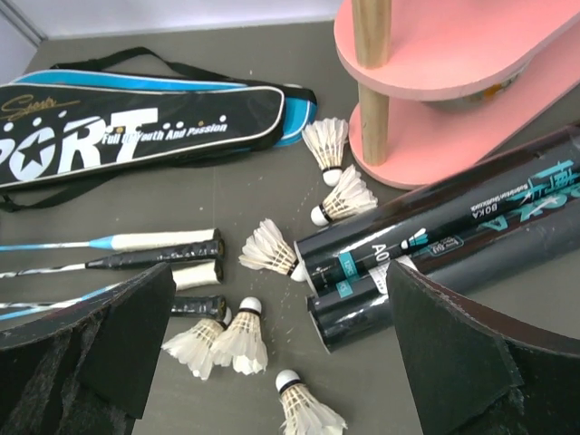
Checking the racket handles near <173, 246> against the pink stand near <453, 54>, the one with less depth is the pink stand.
